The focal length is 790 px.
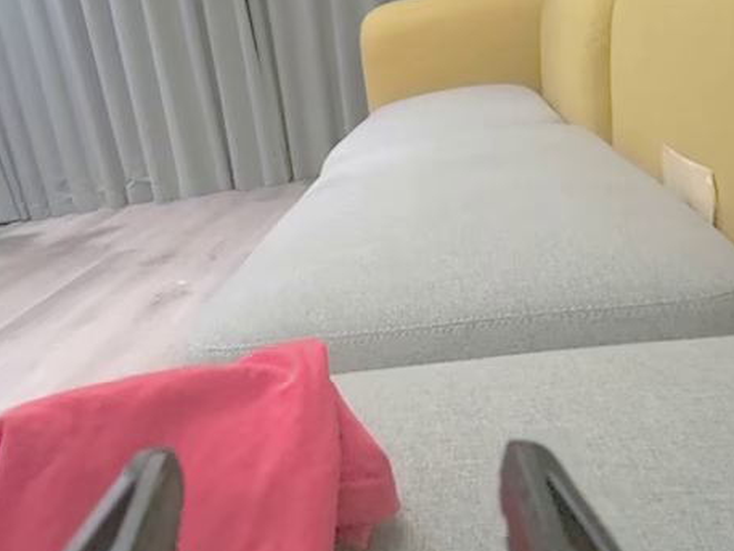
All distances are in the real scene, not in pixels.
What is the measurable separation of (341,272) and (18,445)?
0.59 m

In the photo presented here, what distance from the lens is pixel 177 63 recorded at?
396.0 centimetres

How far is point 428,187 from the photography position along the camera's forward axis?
110.2cm

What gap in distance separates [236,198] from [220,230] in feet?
2.45

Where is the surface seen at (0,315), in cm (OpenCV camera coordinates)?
(-110.6, 11.9, 234.3)

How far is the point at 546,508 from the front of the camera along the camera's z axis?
91 mm

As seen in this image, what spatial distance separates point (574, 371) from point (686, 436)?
0.10 m

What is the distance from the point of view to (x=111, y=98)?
4037 mm

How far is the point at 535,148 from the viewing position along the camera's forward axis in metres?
1.32

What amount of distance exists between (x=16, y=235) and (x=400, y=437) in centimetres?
379.5

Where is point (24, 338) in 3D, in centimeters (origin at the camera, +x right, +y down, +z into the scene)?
(-91.2, 16.5, 206.3)

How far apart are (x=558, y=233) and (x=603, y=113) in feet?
3.32

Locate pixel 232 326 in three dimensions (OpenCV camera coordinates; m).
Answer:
(-0.129, 0.049, 0.749)

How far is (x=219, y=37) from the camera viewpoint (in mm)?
3910

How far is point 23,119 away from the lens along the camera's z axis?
13.475 feet

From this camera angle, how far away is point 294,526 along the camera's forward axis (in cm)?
23.0

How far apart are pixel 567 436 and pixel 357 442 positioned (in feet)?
0.42

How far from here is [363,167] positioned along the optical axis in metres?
1.41
